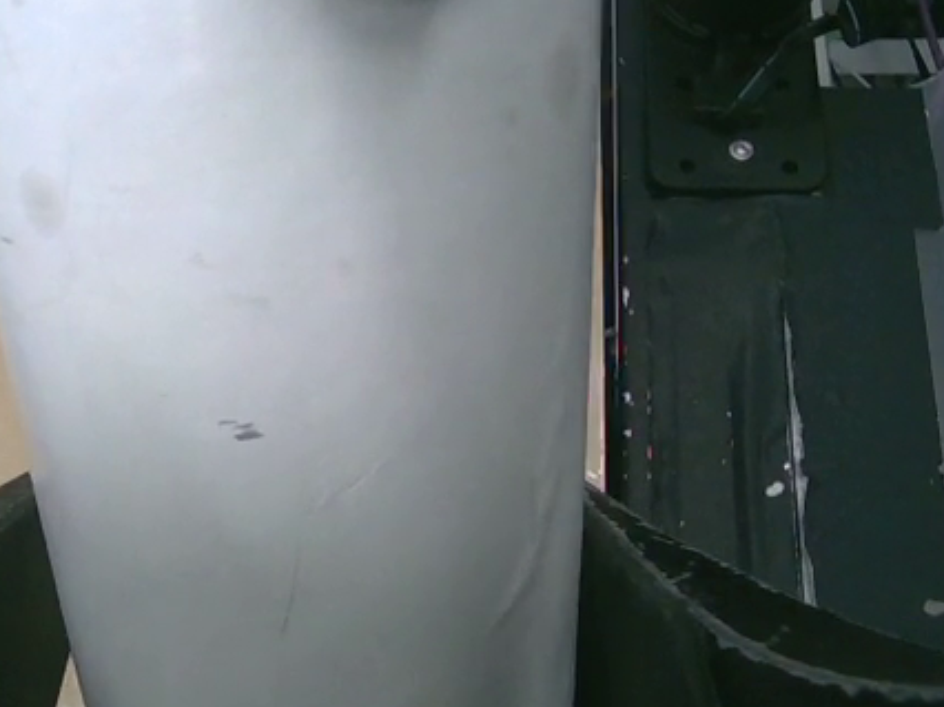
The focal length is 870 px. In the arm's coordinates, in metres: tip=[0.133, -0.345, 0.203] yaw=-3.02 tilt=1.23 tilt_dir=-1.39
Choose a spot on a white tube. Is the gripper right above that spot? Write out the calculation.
White tube: at (282, 178)
Where the gripper would land: (310, 482)
Gap right in the picture: about 0.014 m (as if seen from straight overhead; perspective puts the point's pixel left of the landing spot)
Gap up in the picture: about 0.006 m
Picture right, in the arm's axes = (cos(yaw), sin(yaw)) = (cos(-3.02), sin(-3.02)) = (-0.993, -0.121)
Picture up, in the arm's axes = (-sin(yaw), cos(yaw)) = (0.121, -0.993)
Move = gap right * picture right + gap up * picture up = 0.014 * (-0.993, -0.121) + 0.006 * (0.121, -0.993) = (-0.013, -0.008) m
Goal = tip + move = (0.133, -0.345) + (-0.013, -0.008) = (0.120, -0.353) m
Length of the move = sqrt((-0.013)^2 + (-0.008)^2) = 0.015 m
Lined up (within 0.02 m)? 0.015 < 0.02, so yes
